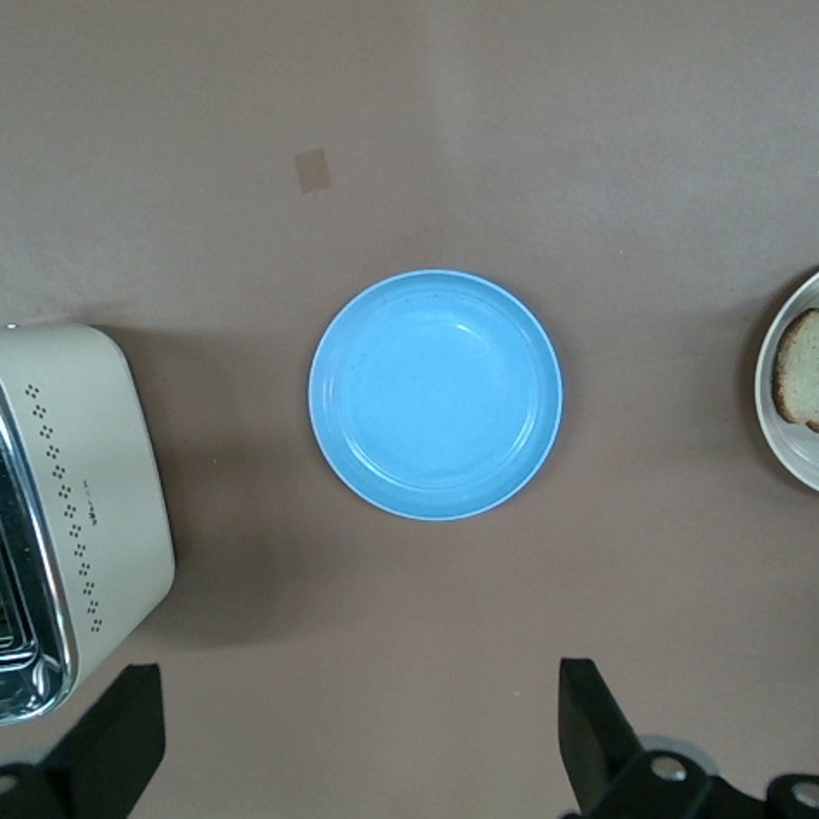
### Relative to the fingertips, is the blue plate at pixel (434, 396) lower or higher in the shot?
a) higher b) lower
a

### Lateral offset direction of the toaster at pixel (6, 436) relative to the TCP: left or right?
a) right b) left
b

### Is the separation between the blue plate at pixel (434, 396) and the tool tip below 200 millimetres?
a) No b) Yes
a

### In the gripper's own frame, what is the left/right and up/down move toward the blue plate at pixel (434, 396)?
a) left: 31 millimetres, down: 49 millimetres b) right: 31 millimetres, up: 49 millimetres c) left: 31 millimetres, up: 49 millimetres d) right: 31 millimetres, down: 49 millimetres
b

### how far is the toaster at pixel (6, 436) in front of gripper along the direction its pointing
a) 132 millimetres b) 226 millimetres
b

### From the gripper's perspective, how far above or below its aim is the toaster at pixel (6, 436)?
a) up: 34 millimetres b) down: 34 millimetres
a

